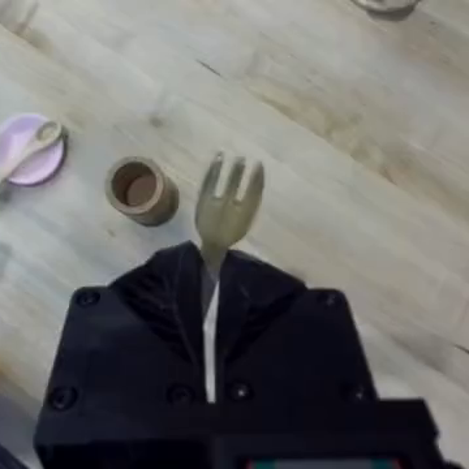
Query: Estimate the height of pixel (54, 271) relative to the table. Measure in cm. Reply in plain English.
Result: It's 0.0 cm up.
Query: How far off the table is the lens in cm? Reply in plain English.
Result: The camera is at 49.2 cm.
